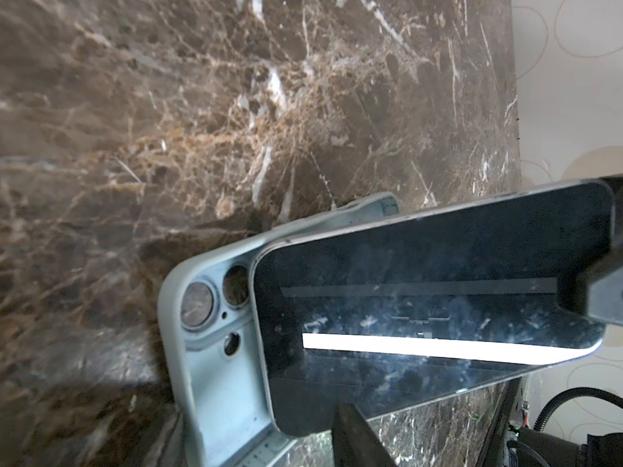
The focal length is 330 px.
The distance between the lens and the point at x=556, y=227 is 0.142 m.
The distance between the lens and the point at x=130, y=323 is 0.084 m.
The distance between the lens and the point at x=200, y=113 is 0.103 m.
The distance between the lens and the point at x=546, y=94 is 0.571 m.
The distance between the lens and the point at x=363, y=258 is 0.120 m.
